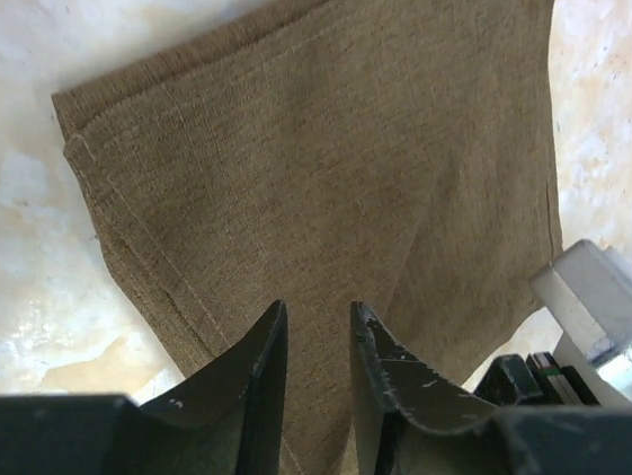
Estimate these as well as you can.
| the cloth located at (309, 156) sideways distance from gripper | 0.004 m to the left |
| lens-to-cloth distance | 0.193 m |
